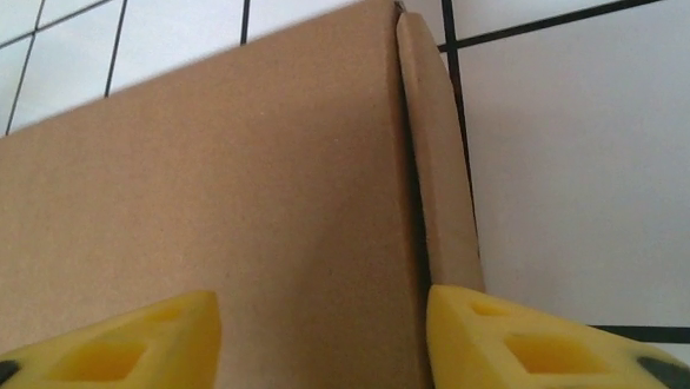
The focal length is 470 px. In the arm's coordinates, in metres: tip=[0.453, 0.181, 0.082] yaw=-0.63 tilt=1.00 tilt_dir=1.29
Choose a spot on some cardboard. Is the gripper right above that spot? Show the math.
Cardboard: pixel (251, 175)
Spot straight below the gripper: (350, 318)
Gap right in the image: about -0.026 m
Gap up in the image: about 0.038 m
Image right, in the arm's axes = (cos(yaw), sin(yaw)) = (cos(-0.63), sin(-0.63)) = (0.808, -0.589)
Image up, in the arm's axes = (-sin(yaw), cos(yaw)) = (0.589, 0.808)
Move = gap right * image right + gap up * image up = -0.026 * (0.808, -0.589) + 0.038 * (0.589, 0.808) = (0.001, 0.046) m
Target = tip + move = (0.453, 0.181) + (0.001, 0.046) = (0.454, 0.227) m
Length of the move = sqrt(0.001^2 + 0.046^2) = 0.046 m
Lined up (within 0.02 m)? 0.046 >= 0.02, so no
